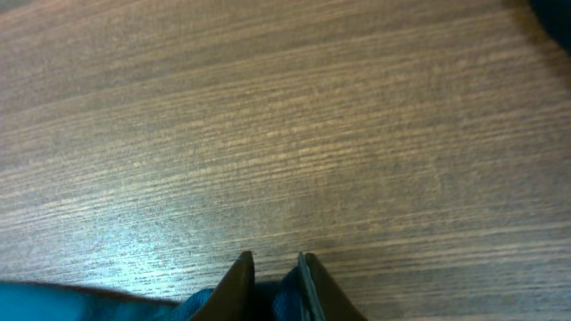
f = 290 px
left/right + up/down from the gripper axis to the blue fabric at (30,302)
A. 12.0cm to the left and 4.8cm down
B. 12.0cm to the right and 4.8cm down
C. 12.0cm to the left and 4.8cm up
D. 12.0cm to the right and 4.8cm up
A

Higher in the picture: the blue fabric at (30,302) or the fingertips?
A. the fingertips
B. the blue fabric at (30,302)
A

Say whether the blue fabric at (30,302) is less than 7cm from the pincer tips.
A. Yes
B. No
B

